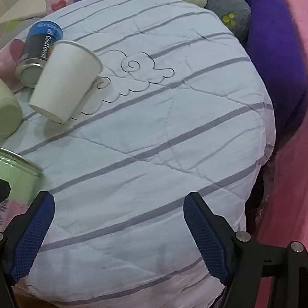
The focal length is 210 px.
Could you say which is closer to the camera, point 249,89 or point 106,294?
point 106,294

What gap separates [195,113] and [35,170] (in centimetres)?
17.7

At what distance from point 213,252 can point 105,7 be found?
0.438 m

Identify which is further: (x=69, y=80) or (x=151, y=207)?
(x=69, y=80)

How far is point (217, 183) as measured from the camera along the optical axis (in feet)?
0.616

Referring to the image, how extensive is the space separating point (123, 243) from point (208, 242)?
11.0 centimetres

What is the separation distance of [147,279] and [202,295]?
11.8 centimetres

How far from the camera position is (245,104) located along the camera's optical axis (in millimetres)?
215

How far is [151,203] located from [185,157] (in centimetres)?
5.3

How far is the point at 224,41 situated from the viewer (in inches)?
10.12

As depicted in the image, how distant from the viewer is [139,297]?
6.83 inches

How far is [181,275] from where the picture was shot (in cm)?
18.0

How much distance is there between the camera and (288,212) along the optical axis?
0.410m

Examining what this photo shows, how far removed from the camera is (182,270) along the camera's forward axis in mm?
178

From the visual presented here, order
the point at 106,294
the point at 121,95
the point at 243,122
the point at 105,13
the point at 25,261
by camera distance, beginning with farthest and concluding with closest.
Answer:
the point at 105,13 → the point at 121,95 → the point at 243,122 → the point at 106,294 → the point at 25,261

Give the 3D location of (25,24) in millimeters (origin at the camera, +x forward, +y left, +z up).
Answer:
(902, 730, 770)

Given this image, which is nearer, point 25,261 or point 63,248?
point 25,261

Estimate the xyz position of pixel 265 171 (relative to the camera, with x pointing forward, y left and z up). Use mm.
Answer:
(631, -372, -60)

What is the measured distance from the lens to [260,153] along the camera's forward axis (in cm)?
20.7

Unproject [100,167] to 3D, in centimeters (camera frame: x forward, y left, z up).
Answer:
(20.9, 5.3, -1.4)

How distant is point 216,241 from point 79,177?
16.4cm

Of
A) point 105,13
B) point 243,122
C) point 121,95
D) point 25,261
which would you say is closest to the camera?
point 25,261

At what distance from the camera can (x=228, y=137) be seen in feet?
0.662
